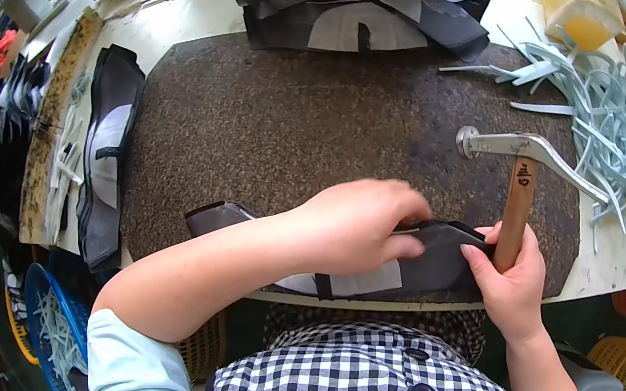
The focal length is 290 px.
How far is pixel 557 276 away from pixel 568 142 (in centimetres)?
18.4

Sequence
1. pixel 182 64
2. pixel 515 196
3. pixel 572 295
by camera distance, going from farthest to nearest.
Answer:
pixel 182 64, pixel 572 295, pixel 515 196

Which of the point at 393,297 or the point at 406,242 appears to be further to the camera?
the point at 393,297

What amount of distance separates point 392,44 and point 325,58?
8.7 centimetres

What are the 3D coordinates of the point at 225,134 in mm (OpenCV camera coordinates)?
(-112, -75, 346)

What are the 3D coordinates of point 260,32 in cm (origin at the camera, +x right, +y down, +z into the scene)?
(-8.3, -22.1, 34.8)

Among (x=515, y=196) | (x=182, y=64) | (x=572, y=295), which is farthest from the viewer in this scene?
(x=182, y=64)

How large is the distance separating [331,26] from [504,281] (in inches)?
13.18

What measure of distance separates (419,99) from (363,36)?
10.0 cm

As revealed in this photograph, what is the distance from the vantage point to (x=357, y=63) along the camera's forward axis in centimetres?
32.9

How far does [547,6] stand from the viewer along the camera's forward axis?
286 mm

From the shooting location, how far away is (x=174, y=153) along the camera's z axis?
0.360m

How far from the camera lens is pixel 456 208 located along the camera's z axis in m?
0.286

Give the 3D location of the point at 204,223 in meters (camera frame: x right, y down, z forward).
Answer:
(-0.122, 0.030, 0.306)

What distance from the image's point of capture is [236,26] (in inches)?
15.65

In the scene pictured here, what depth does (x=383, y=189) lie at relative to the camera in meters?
0.226

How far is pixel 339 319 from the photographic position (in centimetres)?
32.6

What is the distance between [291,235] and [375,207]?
2.51 inches

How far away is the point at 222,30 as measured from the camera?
39.9 centimetres

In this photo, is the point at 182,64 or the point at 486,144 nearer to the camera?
the point at 486,144

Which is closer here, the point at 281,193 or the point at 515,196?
the point at 515,196

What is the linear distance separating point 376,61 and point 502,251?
263 millimetres

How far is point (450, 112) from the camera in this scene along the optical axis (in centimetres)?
30.0
